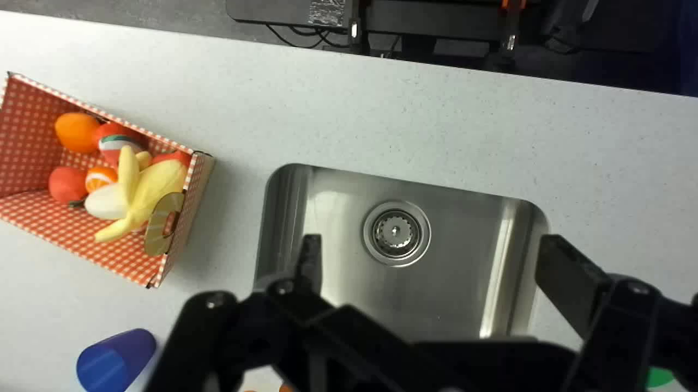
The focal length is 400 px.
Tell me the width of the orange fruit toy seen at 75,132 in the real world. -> 4.8 cm
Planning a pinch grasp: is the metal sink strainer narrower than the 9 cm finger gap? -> no
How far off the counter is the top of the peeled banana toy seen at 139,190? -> 12.6 cm
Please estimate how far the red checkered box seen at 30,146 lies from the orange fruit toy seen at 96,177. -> 11.0 cm
